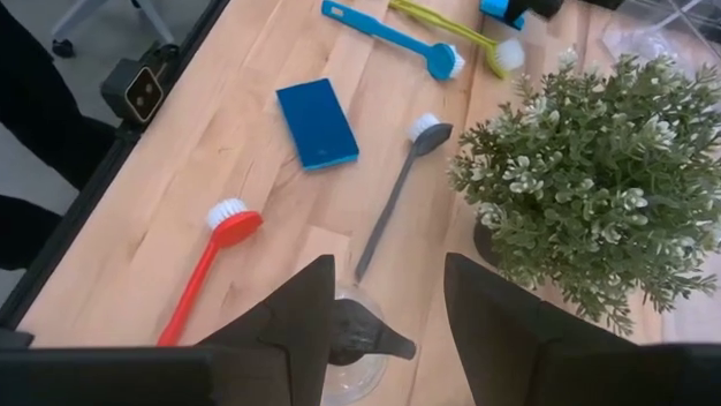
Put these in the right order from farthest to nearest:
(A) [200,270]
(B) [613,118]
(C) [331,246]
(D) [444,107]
(D) [444,107] > (C) [331,246] > (A) [200,270] > (B) [613,118]

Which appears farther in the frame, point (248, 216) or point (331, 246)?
point (331, 246)

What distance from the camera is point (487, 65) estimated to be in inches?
19.62

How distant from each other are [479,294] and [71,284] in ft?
1.218

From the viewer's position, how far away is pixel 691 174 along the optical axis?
0.205 metres

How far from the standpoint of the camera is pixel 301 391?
0.214ft

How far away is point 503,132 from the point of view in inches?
10.12

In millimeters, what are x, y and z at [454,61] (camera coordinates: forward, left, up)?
(448, -112, 169)

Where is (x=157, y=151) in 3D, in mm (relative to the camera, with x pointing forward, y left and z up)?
(383, 210, 53)

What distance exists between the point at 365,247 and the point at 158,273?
0.631 ft

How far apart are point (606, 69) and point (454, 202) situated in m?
0.333

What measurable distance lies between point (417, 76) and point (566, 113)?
26.0cm

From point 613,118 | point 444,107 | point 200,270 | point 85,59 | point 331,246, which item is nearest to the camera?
point 613,118

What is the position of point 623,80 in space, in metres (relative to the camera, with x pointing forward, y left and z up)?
(0.226, -0.159, 0.074)

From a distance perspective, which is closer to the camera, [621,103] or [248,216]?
[621,103]

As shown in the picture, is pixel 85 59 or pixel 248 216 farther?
pixel 85 59

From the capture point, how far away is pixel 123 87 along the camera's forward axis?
1.145 ft

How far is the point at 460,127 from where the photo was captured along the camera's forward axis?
44.9cm

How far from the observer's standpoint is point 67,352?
3.5 centimetres

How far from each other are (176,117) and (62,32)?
56.78 inches

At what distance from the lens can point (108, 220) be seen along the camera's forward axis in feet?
1.141

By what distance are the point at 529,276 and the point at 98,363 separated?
247 millimetres

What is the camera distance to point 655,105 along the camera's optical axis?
213mm
